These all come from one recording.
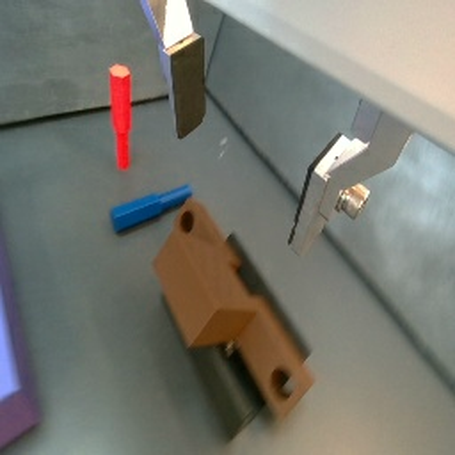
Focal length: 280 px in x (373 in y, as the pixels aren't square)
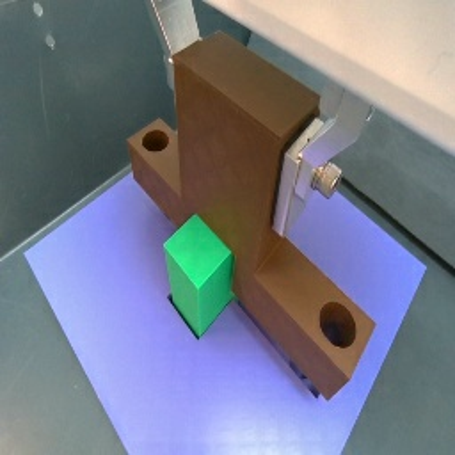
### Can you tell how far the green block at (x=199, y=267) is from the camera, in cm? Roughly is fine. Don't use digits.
Fifteen centimetres

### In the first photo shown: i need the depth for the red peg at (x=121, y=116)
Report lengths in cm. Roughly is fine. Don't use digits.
Thirty-three centimetres

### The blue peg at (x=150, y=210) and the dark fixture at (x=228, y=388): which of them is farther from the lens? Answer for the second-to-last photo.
The blue peg

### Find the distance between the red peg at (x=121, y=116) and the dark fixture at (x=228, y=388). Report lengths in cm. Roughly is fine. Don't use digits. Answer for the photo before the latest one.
Twenty-six centimetres

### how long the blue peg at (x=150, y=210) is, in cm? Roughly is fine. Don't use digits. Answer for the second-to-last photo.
Ten centimetres

